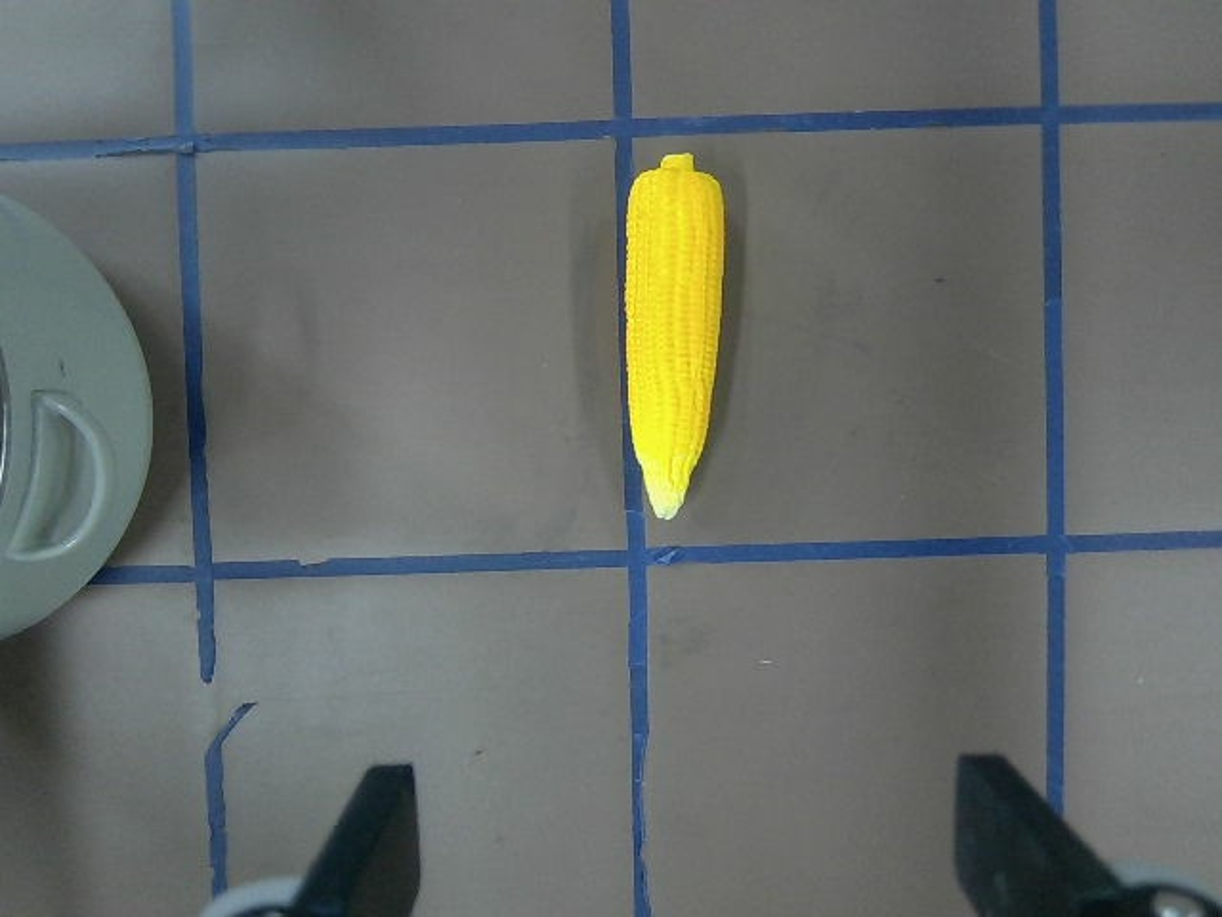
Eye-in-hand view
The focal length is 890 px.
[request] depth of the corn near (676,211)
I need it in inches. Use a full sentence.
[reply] Measured from the camera, the corn near (676,211) is 17.4 in away.
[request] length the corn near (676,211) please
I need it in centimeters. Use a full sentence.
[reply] The actual length of the corn near (676,211) is close to 18.8 cm.
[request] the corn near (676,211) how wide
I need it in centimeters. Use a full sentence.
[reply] In reality, the corn near (676,211) is 4.6 cm wide.
